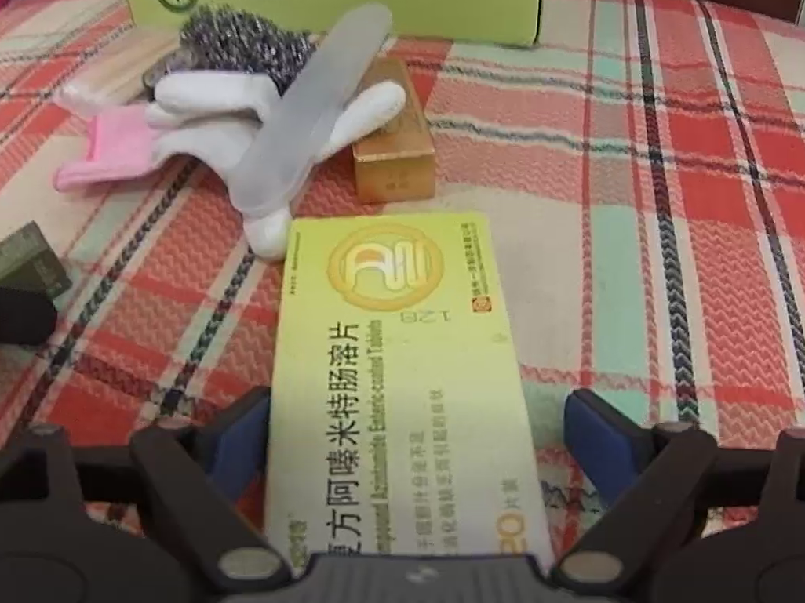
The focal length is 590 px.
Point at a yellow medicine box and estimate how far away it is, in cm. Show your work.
Location: (403, 359)
Opposite edges: (272, 391), (522, 385)
Size in the image = √((522 - 272)² + (391 - 385)²) = 250 px
Real size ≈ 5.9 cm
Depth = focal length · real size / size in the image = 590 · 5.9 / 250 = 13.9 cm
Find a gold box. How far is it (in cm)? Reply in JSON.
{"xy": [395, 139], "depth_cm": 22.0}
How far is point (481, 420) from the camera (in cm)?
12.8
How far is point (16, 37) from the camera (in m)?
0.39
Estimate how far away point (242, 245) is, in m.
0.21
